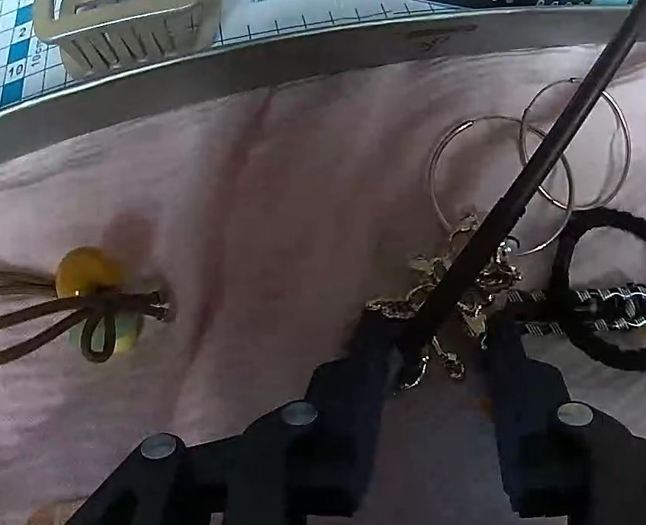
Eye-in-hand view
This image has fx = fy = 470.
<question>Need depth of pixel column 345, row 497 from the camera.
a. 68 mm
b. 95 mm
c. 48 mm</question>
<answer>a. 68 mm</answer>
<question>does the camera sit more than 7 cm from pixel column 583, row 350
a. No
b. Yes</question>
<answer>b. Yes</answer>
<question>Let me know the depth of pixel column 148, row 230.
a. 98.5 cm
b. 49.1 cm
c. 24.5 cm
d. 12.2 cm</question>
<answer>d. 12.2 cm</answer>
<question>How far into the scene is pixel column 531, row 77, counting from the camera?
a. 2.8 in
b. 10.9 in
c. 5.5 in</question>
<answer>c. 5.5 in</answer>
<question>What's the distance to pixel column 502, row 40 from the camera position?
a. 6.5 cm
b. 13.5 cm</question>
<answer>b. 13.5 cm</answer>
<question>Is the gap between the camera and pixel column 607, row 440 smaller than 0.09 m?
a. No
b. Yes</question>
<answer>b. Yes</answer>
